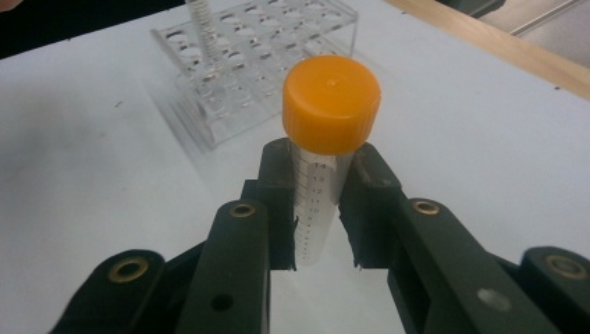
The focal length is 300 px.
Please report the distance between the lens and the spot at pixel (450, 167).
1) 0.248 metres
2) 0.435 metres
1

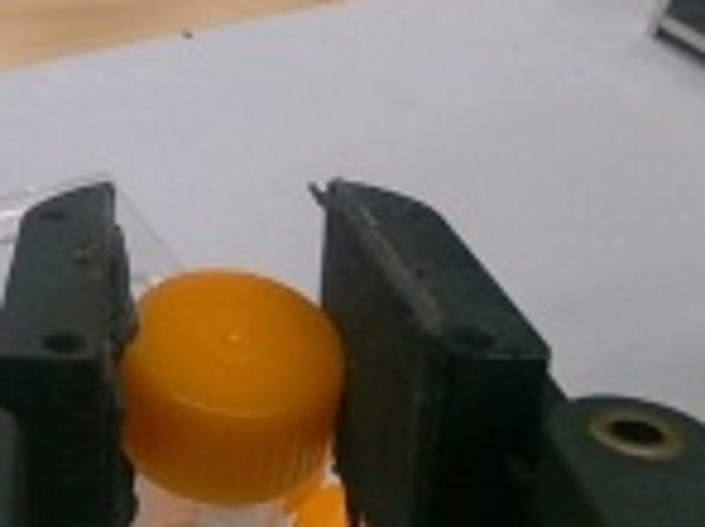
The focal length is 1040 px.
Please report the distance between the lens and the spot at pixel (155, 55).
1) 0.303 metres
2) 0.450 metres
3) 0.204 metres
2

